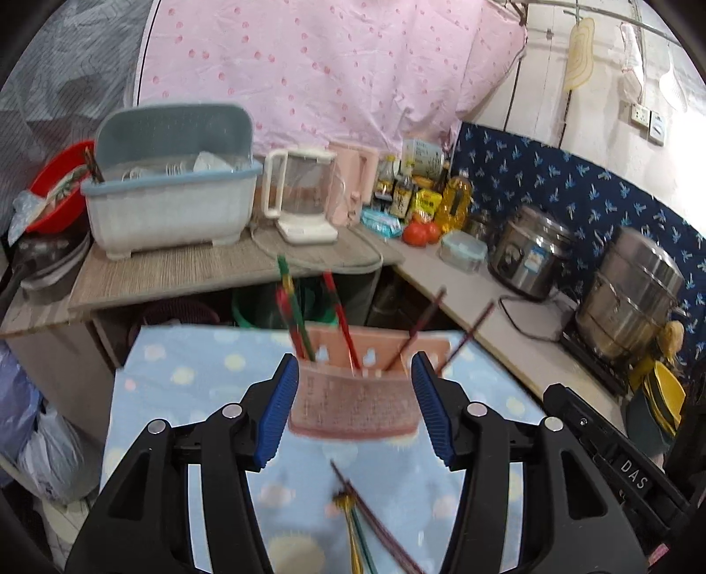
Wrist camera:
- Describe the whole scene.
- This is a home kitchen seen from above a table with a pale blue, spotted cover, with a black two-fingered gripper in the foreground. Behind the table are counters crowded with kitchenware, bottles and metal pots. A pink patterned curtain hangs at the back, and a dark blue patterned covering lines the wall on the right.
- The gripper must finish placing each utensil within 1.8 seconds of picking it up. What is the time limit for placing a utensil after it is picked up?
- Each utensil must be placed within 1.8 seconds of being picked up.
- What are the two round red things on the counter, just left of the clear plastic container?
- They look like tomatoes.
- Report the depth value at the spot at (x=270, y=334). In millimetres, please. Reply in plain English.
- 460mm, roughly.
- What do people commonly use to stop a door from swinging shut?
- A doorstop
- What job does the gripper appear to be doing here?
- It seems to be sorting chopsticks or similar utensils into a holder on the table.
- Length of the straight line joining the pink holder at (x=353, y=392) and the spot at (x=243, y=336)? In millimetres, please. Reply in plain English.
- Around 257mm, point to point.
